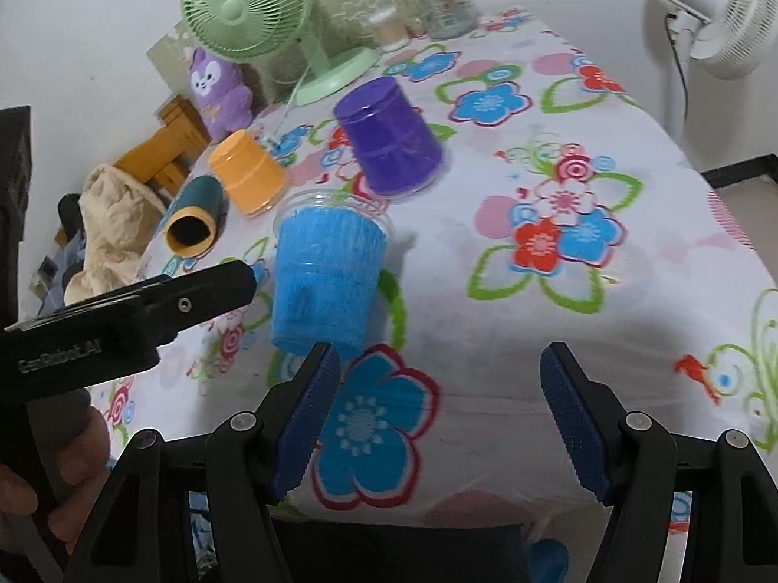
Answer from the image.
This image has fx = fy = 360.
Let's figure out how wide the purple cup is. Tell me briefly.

The purple cup measures 5.7 centimetres across.

